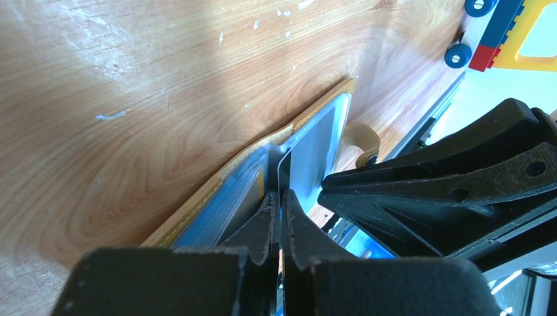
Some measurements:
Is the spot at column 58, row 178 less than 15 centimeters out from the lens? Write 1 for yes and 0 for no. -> 1
